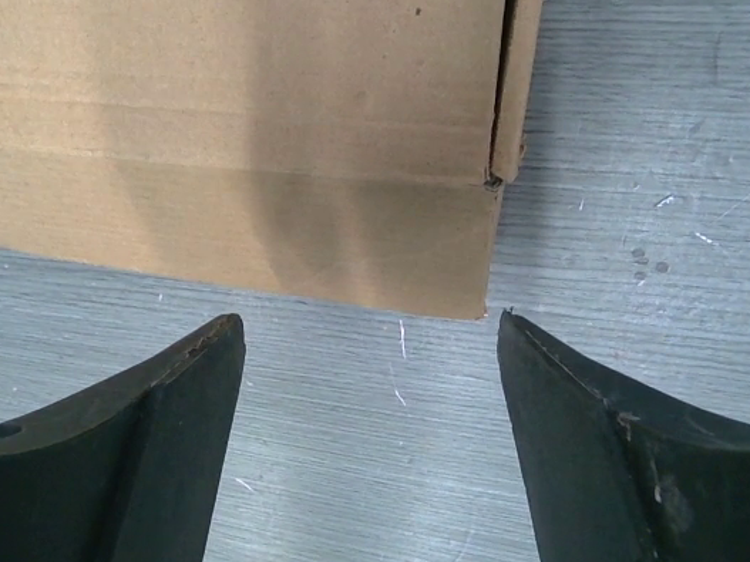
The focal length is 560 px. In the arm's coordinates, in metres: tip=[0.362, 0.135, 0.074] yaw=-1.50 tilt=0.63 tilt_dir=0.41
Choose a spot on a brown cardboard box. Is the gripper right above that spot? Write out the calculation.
Brown cardboard box: pixel (259, 100)
Spot straight below the gripper: (407, 260)
Error right in the picture ≈ -0.021 m
Error up in the picture ≈ 0.058 m
Picture right, in the arm's axes = (cos(yaw), sin(yaw)) = (cos(-1.50), sin(-1.50)) = (0.071, -0.997)
Picture up, in the arm's axes = (-sin(yaw), cos(yaw)) = (0.997, 0.071)
Move = error right * picture right + error up * picture up = -0.021 * (0.071, -0.997) + 0.058 * (0.997, 0.071) = (0.056, 0.025) m
Target = tip + move = (0.362, 0.135) + (0.056, 0.025) = (0.418, 0.160) m
Length of the move = sqrt(0.056^2 + 0.025^2) = 0.061 m
Lined up (within 0.02 m)? 0.061 >= 0.02, so no
